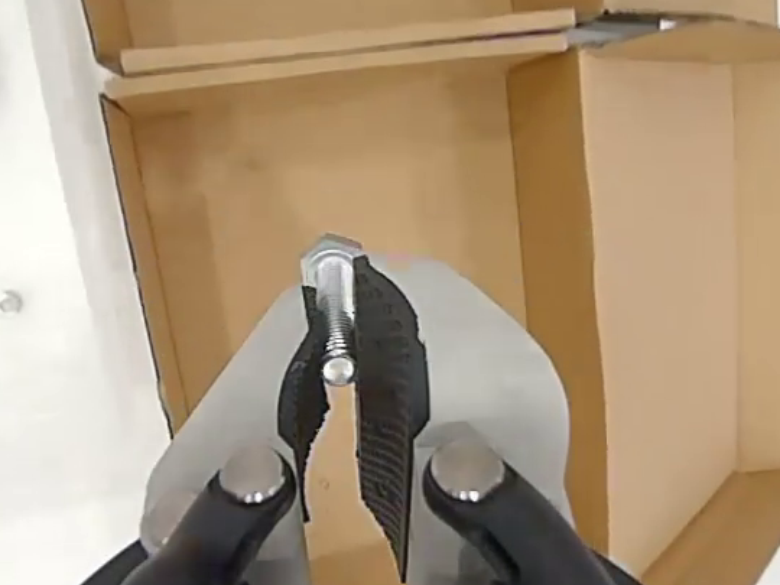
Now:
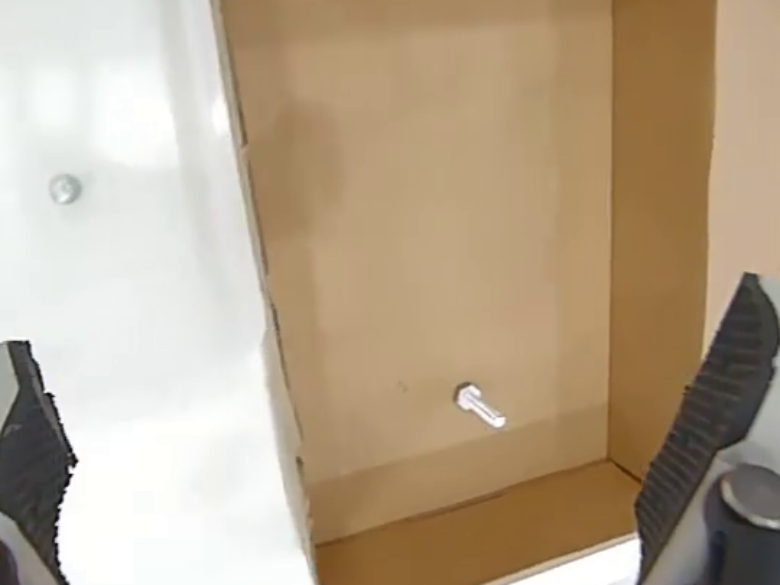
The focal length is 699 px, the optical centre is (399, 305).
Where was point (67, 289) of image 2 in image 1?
[6, 391]
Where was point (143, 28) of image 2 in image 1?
[72, 169]
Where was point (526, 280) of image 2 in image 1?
hidden
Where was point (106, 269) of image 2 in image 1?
[40, 374]
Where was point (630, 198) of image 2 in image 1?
[537, 304]
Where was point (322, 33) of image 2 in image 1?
[231, 167]
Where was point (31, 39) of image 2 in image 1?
out of view
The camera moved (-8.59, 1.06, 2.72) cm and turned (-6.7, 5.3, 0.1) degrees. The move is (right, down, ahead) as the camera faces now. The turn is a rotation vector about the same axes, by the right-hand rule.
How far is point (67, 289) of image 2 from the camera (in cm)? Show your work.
Same point in image 1: (6, 391)
Lens distortion: small
Corrected for the turn = (6, 391) rotated by (6.7, -5.3, -0.1) degrees = (-80, 312)
Disparity in x = -80 - 67 = -147 px
Pixels from centre = -80 - 399 = -479 px
Depth = (focal length × move right - pixels from centre × move ahead) / disparity = (699 × (-8.59) - (-479) × 2.72) / (-147) = (-6004.41 - (-1302.88)) / (-147) = -4701.53 / (-147) = 32.0 cm
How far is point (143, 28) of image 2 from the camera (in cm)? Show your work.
Same point in image 1: (72, 169)
Lens distortion: small
Corrected for the turn = (72, 169) rotated by (6.7, -5.3, -0.1) degrees = (-23, 73)
Disparity in x = -23 - 143 = -166 px
Pixels from centre = -23 - 399 = -422 px
Depth = (focal length × move right - pixels from centre × move ahead) / disparity = (699 × (-8.59) - (-422) × 2.72) / (-166) = (-6004.41 - (-1147.84)) / (-166) = -4856.57 / (-166) = 29.3 cm
